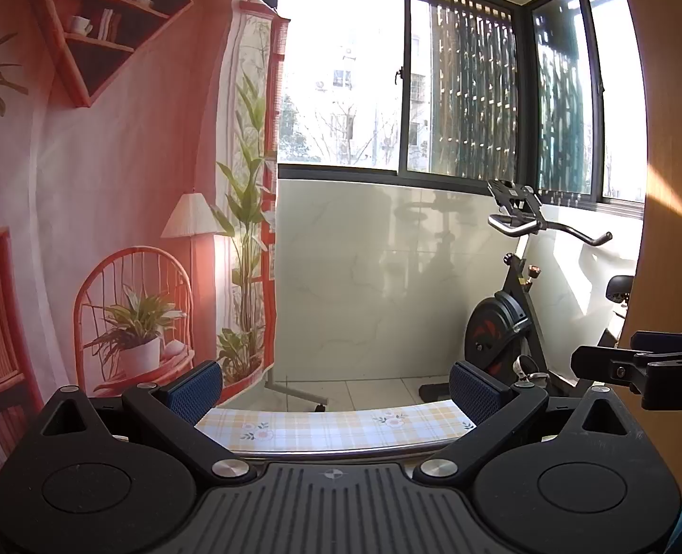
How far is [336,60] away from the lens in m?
1.496

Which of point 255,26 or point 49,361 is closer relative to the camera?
point 49,361

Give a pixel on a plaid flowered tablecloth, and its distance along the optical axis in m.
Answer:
(336, 427), 0.664 m

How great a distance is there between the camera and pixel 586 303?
1.214m

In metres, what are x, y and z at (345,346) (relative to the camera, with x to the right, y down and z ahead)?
(0.022, 0.340, 1.716)

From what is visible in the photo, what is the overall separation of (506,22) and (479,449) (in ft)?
7.868

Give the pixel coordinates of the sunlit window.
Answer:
(341, 79)

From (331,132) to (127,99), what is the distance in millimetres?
1089

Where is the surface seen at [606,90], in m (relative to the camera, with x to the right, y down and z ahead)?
(1.205, -0.845, 1.091)

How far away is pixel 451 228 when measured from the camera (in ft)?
5.550

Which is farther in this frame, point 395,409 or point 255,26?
point 255,26

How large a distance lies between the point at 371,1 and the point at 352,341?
1791 mm

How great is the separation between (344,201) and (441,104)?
805mm

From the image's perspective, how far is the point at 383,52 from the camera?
152.1 cm

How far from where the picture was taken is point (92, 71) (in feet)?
1.701

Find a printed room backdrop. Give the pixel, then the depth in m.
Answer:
(104, 197), 0.645 m

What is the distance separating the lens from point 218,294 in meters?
1.097

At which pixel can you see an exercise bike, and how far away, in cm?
(507, 320), 134.9 cm

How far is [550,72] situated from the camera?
1.458 m

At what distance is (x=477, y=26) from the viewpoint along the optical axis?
157.2 cm

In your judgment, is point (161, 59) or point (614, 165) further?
point (614, 165)
